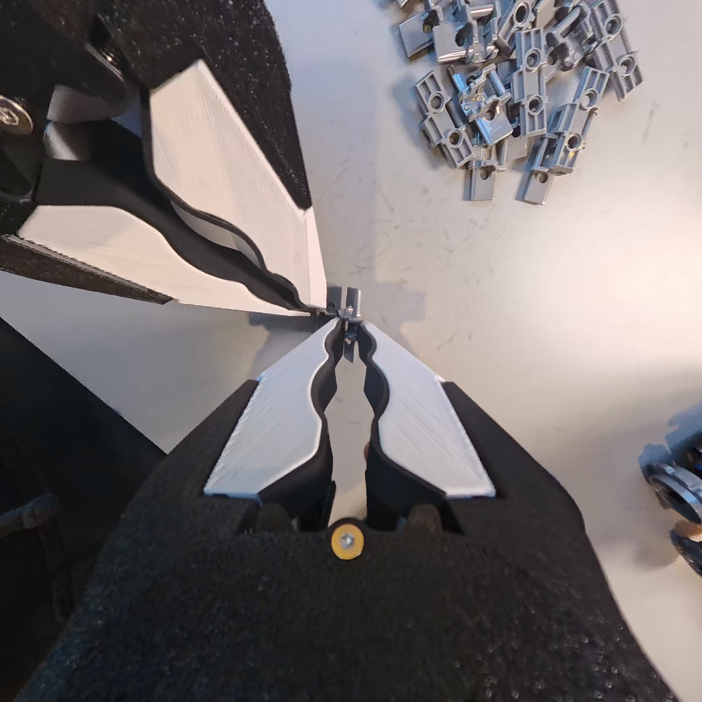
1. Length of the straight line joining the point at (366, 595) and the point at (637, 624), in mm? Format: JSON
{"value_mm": 375}
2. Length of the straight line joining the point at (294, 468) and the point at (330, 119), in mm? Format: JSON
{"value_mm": 146}
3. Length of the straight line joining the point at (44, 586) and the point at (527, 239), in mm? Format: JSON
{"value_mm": 269}
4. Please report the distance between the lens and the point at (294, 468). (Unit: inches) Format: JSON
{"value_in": 2.7}
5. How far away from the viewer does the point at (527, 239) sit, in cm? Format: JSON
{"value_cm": 15.2}
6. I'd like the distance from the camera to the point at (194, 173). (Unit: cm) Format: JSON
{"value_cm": 7.1}
